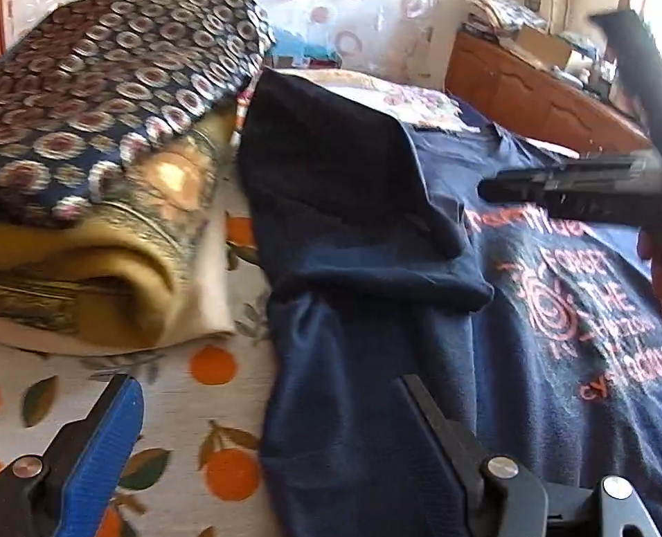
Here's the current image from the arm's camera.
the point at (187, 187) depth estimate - 17.5 cm.
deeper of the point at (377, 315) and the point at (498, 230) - The point at (498, 230).
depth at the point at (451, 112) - 138.3 cm.
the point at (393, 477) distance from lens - 14.3 cm.
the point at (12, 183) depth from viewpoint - 9.8 cm.
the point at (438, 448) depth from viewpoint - 8.3 cm.
